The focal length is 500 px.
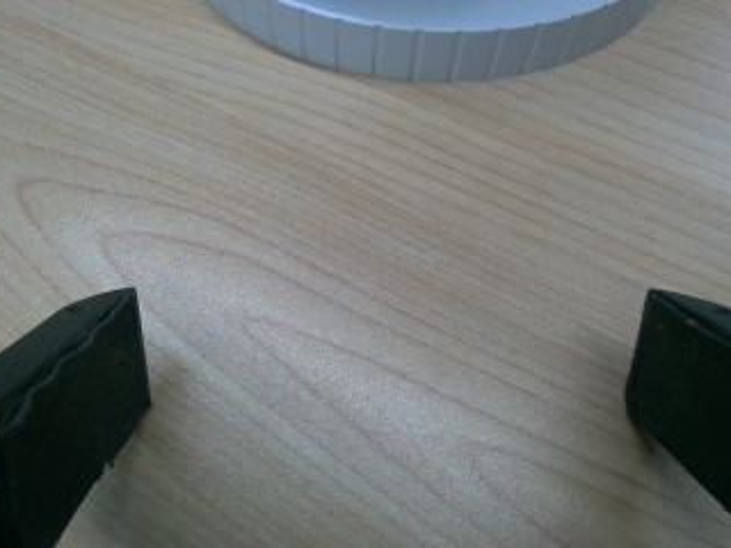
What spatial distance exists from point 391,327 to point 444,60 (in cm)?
7.3

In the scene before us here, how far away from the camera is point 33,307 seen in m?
0.101

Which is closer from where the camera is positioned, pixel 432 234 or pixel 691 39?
pixel 432 234

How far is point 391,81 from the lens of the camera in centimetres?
13.5

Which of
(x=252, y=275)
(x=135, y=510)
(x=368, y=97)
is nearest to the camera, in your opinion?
(x=135, y=510)

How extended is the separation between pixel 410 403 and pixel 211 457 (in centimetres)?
3.8

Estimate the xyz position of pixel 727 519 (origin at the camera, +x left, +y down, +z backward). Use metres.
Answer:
(-0.063, 0.043, -0.089)

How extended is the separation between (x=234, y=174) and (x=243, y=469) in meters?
0.067

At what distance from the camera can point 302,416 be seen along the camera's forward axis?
94 millimetres

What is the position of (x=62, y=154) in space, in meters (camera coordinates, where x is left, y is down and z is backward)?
(0.076, -0.030, -0.120)

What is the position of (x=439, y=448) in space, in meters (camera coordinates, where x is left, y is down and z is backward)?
(-0.014, 0.032, -0.092)

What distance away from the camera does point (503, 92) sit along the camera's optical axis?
0.441 feet

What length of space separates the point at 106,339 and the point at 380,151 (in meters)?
0.078

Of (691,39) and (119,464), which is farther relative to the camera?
(691,39)

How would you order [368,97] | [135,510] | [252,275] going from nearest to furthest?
[135,510] < [252,275] < [368,97]

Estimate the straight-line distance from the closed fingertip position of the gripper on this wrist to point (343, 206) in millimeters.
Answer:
24

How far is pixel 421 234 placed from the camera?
0.113 meters

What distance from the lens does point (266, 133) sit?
12.5 cm

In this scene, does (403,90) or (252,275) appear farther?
(403,90)

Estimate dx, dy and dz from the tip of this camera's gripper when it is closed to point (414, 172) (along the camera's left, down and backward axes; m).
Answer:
(-0.008, -0.031, -0.009)

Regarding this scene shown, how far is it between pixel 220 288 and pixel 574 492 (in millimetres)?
79

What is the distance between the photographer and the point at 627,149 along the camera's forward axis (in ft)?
0.416

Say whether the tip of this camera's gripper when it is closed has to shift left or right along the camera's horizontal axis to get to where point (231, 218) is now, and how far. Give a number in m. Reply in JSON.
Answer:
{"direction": "left", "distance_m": 0.034}

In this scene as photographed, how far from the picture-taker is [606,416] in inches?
3.79

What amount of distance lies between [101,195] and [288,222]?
4.6 centimetres

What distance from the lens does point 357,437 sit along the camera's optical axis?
9.2 centimetres

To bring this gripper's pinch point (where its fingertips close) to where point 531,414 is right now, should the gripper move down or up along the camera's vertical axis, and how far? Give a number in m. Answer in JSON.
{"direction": "down", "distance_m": 0.020}
